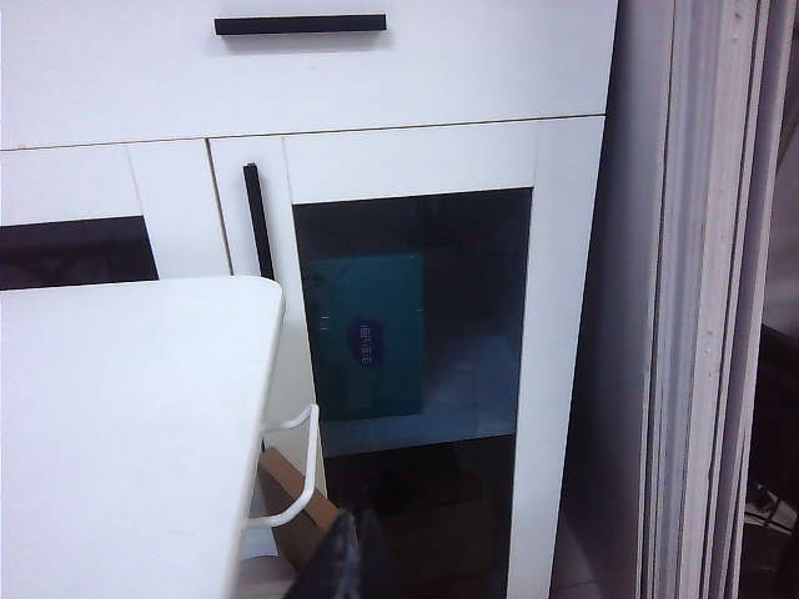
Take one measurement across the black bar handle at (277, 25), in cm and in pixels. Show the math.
Actual span ≈ 14.8 cm
Opposite edges: (215, 27), (386, 22)
Span in pixels = √((386 - 215)² + (27 - 22)²) = 171 px
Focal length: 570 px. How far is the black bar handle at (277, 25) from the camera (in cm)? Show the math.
Distance from the camera = focal length × actual span / span in pixels = 570 × 14.8 / 171 = 49.3 cm
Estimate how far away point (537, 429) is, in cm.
75.9
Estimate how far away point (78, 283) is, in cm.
58.3
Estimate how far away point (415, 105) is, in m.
0.555
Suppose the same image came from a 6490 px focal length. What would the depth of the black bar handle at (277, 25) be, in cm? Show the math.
Distance from the camera = focal length × actual span / span in pixels = 6490 × 14.8 / 171 = 561.7 cm
